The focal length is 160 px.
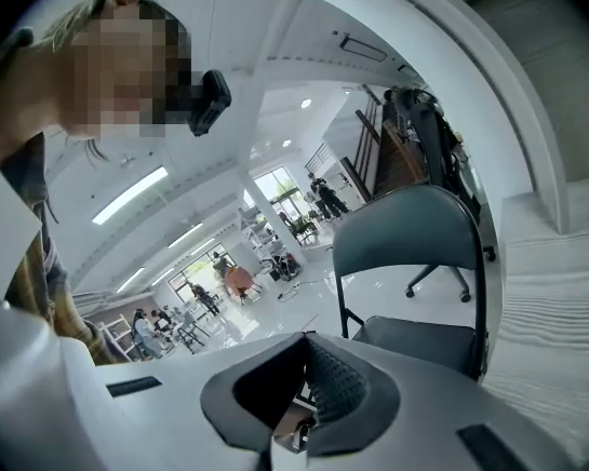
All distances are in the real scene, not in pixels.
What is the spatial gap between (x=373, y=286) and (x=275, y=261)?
2525 mm

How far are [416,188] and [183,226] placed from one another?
488.5 centimetres

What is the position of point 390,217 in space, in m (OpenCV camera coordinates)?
(0.230, -0.046, 0.354)

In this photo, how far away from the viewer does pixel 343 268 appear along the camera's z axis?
521 mm

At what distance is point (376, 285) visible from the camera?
1.363m

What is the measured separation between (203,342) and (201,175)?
11.387ft

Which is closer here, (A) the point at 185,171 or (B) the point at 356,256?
(B) the point at 356,256

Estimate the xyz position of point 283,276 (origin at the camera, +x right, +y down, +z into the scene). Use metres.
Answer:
(-0.235, 0.856, 3.375)

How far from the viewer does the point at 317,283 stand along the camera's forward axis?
2322mm

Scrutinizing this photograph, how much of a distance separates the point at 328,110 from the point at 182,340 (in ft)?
21.393

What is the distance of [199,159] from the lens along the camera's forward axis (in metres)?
2.653

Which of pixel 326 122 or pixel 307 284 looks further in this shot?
pixel 326 122

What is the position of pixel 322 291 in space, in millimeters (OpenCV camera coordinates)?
(363, 726, 2020)

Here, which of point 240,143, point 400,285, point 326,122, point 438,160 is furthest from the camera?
point 326,122

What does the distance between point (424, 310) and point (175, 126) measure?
317.4cm

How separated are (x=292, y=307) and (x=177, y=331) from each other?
2.593m

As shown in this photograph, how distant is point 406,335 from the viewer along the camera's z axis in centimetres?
37.1

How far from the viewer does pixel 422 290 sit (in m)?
0.911

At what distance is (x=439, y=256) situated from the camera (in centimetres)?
25.6

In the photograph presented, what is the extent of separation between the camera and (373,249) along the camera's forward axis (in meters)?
0.408

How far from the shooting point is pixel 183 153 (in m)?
2.253

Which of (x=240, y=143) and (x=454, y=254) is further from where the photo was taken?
(x=240, y=143)

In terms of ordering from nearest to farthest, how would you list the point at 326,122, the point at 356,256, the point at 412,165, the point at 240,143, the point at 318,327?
the point at 356,256 → the point at 318,327 → the point at 412,165 → the point at 240,143 → the point at 326,122
